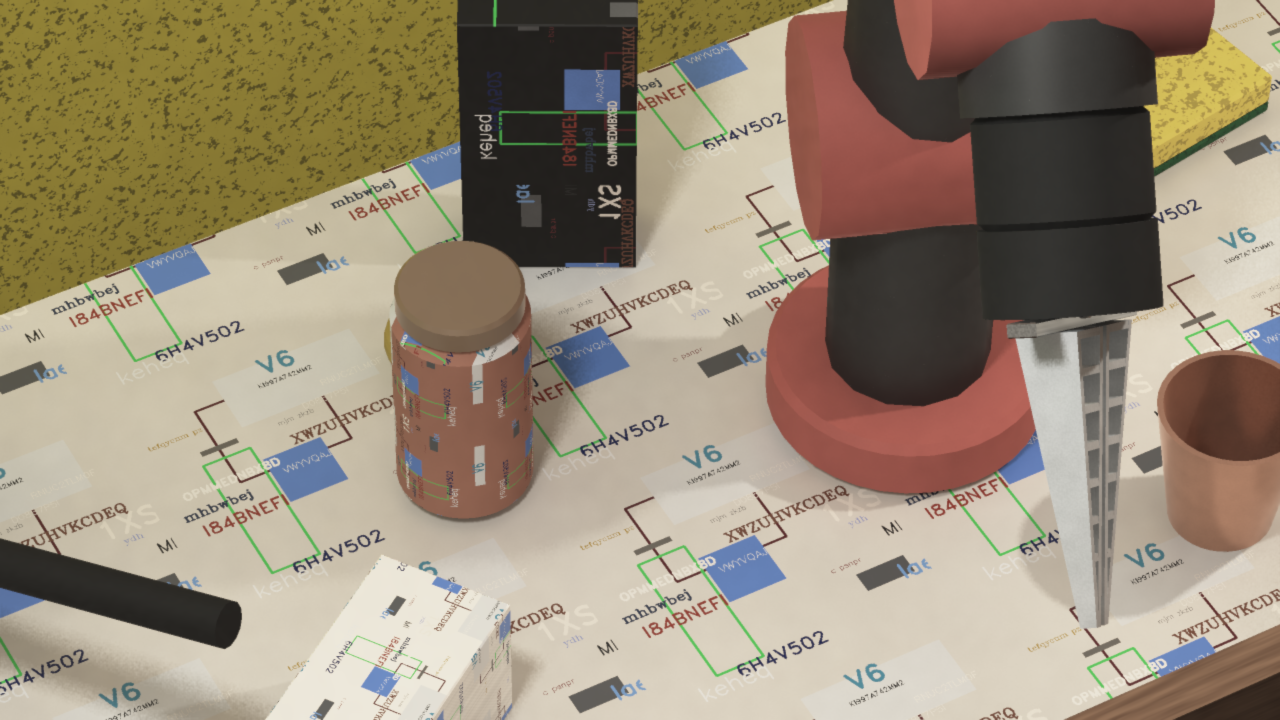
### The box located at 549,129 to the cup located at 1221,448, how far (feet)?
1.2 feet

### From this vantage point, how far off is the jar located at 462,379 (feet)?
7.5 feet

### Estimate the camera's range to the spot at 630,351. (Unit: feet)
8.0 feet

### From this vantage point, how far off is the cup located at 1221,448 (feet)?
7.8 feet

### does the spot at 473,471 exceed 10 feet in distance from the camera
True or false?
False

